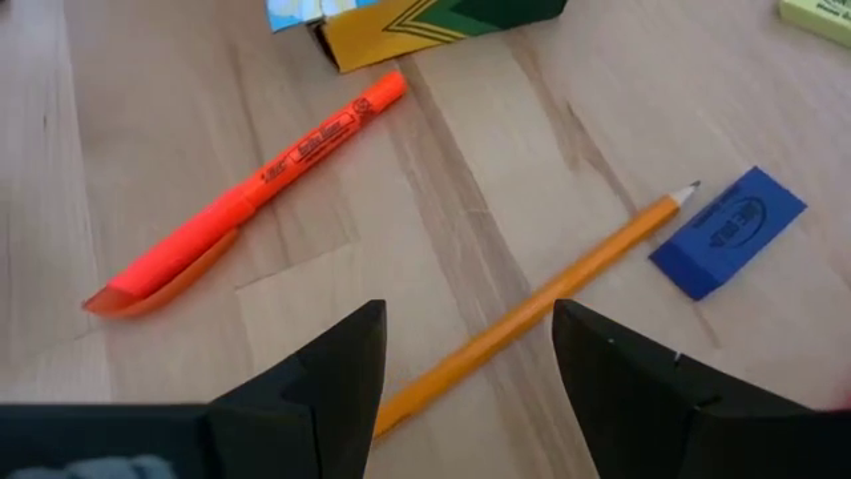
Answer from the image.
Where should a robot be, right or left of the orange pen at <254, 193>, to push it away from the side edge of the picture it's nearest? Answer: left
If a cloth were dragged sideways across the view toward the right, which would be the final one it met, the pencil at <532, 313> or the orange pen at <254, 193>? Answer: the pencil
